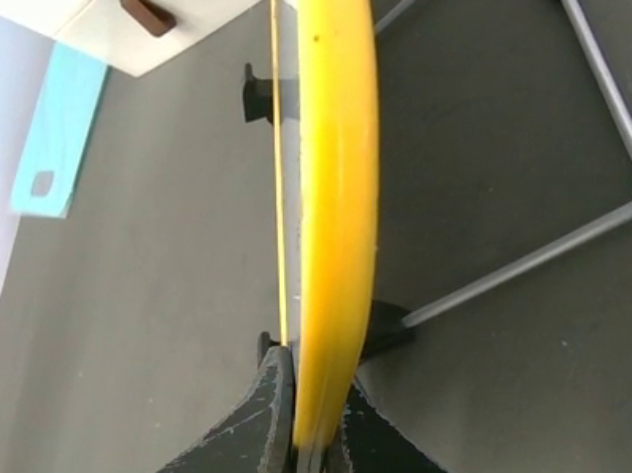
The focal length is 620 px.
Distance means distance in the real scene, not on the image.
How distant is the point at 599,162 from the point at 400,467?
0.155 metres

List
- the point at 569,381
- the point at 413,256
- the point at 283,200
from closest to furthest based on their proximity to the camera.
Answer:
the point at 569,381 < the point at 413,256 < the point at 283,200

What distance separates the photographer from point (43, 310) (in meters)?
0.610

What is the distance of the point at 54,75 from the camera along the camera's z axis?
2.666 feet

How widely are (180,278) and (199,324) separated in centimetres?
4.7

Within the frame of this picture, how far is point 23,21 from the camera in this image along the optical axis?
50.5cm

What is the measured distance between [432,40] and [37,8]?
33.8cm

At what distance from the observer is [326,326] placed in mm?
78

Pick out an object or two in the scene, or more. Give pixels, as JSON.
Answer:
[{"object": "wire stand", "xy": [613, 96]}]

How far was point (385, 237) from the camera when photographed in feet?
0.895

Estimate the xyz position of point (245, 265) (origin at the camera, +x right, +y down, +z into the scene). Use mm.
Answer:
(-40, 17, 353)

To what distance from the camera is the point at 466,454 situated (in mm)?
210

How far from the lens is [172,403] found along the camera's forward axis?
37.3cm

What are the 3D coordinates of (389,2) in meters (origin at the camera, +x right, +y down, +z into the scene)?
(0.037, -0.117, 0.318)

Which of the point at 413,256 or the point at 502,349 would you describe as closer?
the point at 502,349

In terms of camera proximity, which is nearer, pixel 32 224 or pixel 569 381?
pixel 569 381

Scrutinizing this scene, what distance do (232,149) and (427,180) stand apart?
175mm

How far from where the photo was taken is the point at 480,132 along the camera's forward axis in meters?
0.248
